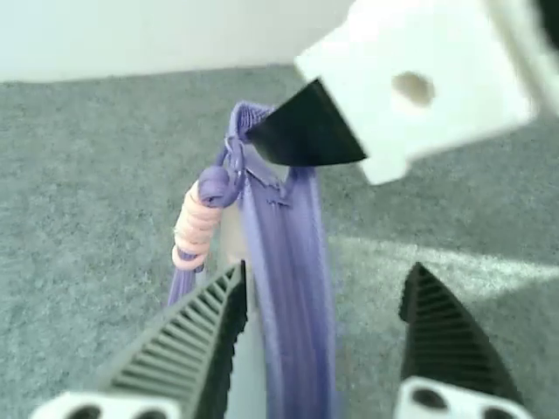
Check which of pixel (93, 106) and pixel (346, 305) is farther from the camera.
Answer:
pixel (93, 106)
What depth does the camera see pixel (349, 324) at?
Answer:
32.4 cm
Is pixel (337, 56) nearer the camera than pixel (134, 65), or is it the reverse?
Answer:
pixel (337, 56)
